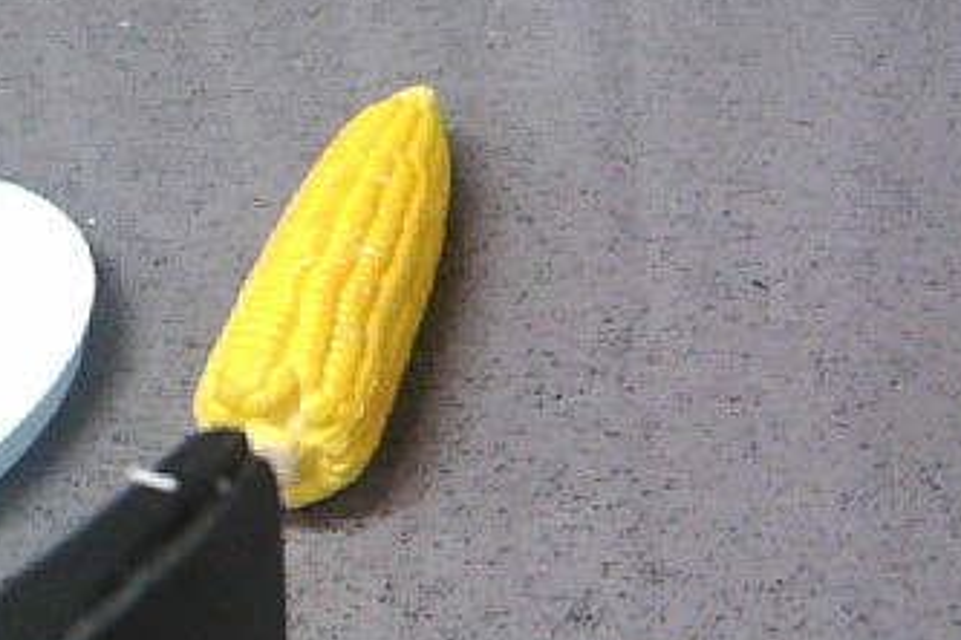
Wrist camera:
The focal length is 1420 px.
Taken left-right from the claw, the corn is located 9 centimeters to the left.
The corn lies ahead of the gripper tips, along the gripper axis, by 22 centimeters.
